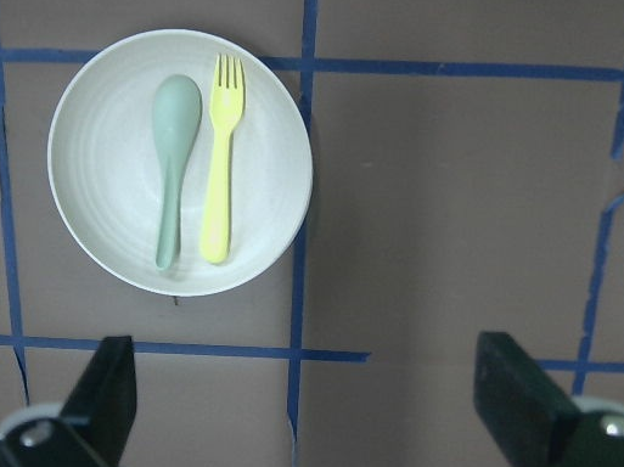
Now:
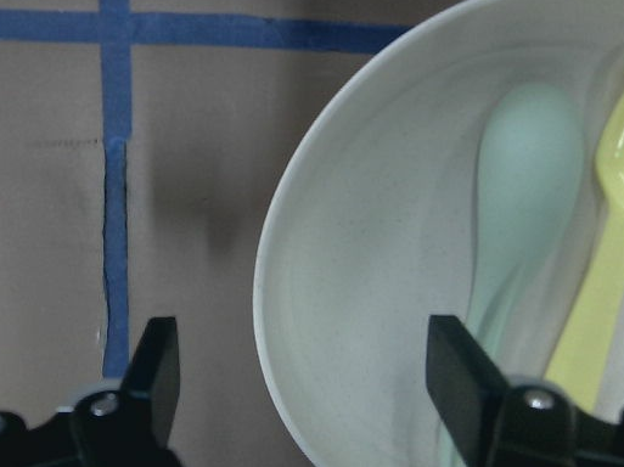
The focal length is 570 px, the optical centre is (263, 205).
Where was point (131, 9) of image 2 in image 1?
[2, 47]
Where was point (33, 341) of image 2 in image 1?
out of view
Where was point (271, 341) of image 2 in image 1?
[62, 193]
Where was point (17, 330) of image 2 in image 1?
out of view
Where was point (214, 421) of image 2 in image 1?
[54, 244]
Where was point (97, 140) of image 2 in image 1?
out of view
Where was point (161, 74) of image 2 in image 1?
[16, 75]
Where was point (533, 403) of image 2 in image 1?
on the gripper
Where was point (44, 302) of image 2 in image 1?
out of view
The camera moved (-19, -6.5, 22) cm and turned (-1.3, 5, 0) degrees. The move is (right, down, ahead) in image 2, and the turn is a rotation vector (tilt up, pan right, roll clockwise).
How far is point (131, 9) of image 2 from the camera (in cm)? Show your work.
Same point in image 1: (2, 47)
Lens distortion: small
Corrected for the turn = (2, 47) rotated by (1.3, -5, 0) degrees = (-63, 25)
Parallax in x = -63 - 131 = -194 px
Pixels from centre = -63 - 263 = -326 px
Depth = (focal length * move right - pixels from centre * move ahead) / parallax = (570 * (-19) - (-326) * 22) / (-194) = (-10830 - (-7172)) / (-194) = -3658 / (-194) = 18.9 cm
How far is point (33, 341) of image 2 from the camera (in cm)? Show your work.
Same point in image 1: out of view, so can't triangulate
Depth ~ 21.3 cm
